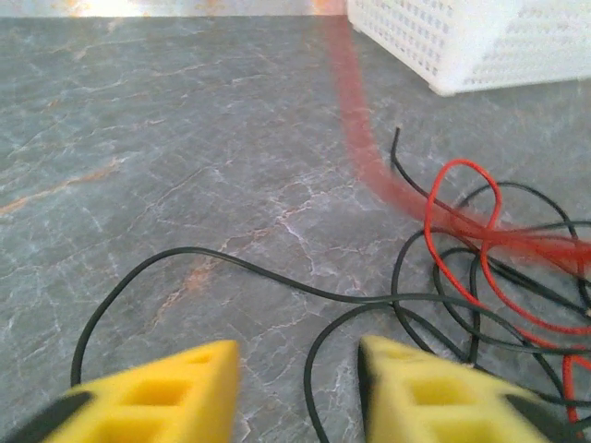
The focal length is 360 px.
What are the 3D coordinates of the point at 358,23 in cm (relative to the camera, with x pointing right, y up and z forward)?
(8.2, 24.2, 43.8)

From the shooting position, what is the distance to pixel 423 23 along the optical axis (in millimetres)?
339

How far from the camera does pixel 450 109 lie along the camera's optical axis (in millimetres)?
352

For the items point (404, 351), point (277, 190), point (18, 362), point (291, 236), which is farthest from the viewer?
point (277, 190)

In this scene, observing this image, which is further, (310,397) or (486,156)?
(486,156)

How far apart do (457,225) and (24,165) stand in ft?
0.90

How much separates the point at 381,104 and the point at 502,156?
0.374 feet

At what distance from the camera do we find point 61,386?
14.4 cm

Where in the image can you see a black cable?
[317,343]

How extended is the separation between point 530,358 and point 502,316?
24mm

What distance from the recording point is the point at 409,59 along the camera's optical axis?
1.245 feet

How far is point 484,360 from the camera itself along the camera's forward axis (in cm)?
17.8

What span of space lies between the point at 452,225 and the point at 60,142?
0.26 meters

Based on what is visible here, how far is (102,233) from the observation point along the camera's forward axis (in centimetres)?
19.5

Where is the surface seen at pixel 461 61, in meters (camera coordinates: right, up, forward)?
(0.155, 0.146, 0.328)

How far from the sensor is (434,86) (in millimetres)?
364

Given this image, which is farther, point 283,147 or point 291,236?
point 283,147

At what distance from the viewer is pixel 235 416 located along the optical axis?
0.14m
